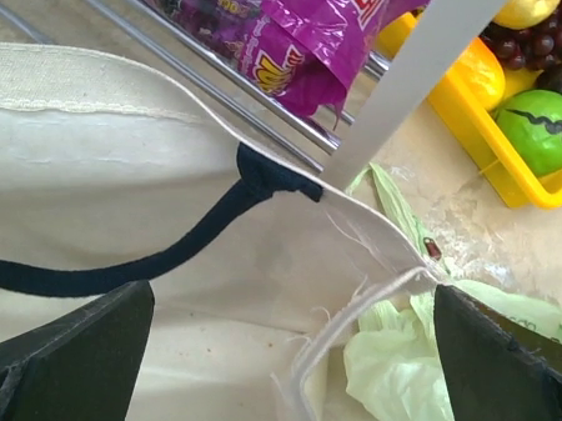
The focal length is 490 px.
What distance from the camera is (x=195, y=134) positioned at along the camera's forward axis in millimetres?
215

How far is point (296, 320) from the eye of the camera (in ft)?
1.29

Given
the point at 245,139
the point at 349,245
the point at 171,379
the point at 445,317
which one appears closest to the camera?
the point at 445,317

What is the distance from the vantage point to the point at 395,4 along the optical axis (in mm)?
219

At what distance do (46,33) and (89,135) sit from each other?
29.4 centimetres

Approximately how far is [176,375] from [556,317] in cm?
32.6

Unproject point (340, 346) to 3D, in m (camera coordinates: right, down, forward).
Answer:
(0.050, 0.114, 0.403)

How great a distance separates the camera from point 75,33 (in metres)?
0.45

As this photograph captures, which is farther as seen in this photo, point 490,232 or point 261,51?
point 490,232

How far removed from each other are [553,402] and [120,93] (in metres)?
0.19

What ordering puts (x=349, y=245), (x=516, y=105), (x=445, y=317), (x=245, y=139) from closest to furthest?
(x=445, y=317), (x=245, y=139), (x=349, y=245), (x=516, y=105)

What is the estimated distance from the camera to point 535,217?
466 mm

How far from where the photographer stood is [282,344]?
39.8 cm

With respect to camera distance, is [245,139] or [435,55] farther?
[245,139]

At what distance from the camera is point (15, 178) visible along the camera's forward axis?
0.23 metres

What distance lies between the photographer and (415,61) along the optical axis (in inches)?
6.26

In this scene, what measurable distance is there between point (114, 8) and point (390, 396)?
1.359ft

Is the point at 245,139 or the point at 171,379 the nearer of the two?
the point at 245,139

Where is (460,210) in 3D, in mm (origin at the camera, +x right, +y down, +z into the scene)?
(173, 0, 457)

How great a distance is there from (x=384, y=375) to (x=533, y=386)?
0.715ft

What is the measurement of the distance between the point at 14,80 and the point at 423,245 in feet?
1.07

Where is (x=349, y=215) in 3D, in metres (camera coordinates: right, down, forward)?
(0.028, 0.002, 0.200)

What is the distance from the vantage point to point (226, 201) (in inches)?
8.75
